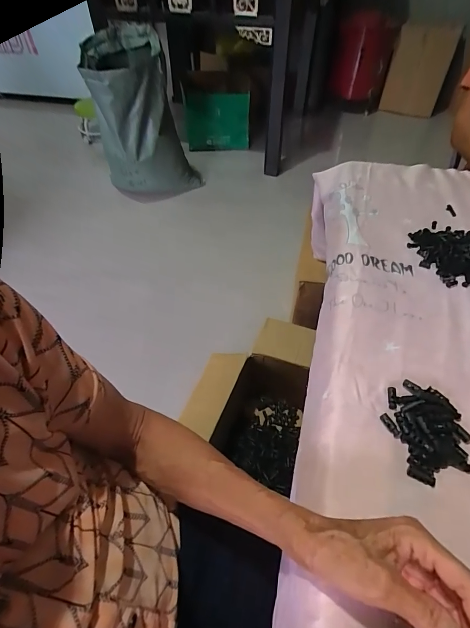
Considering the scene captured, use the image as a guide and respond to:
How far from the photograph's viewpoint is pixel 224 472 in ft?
1.13

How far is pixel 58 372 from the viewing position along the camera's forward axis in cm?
29.3

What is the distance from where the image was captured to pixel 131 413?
388 millimetres

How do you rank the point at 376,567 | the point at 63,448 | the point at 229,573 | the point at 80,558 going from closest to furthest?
1. the point at 376,567
2. the point at 80,558
3. the point at 63,448
4. the point at 229,573

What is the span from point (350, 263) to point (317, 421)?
0.881ft

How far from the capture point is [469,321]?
47.2 centimetres

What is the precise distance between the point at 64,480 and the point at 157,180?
1455 mm

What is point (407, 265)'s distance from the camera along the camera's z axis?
0.56m

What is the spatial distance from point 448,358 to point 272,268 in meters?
1.34

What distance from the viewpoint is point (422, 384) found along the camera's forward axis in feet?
1.31

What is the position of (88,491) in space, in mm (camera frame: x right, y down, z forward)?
(-140, 169, 327)

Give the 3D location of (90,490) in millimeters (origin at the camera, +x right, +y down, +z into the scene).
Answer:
(-139, 170, 331)

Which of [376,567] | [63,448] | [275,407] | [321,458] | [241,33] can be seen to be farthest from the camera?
[241,33]

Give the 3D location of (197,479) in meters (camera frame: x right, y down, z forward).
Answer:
(-0.038, 0.168, 0.349)

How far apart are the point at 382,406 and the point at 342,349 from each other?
79mm

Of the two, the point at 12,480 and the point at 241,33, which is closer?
the point at 12,480

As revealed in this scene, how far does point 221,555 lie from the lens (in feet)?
1.35

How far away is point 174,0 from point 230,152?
0.74 metres

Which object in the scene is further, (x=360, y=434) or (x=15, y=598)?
(x=360, y=434)

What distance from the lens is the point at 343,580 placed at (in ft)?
0.80

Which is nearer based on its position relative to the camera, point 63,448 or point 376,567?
point 376,567

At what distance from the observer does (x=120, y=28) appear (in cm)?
119.3

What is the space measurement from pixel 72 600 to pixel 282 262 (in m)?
1.53
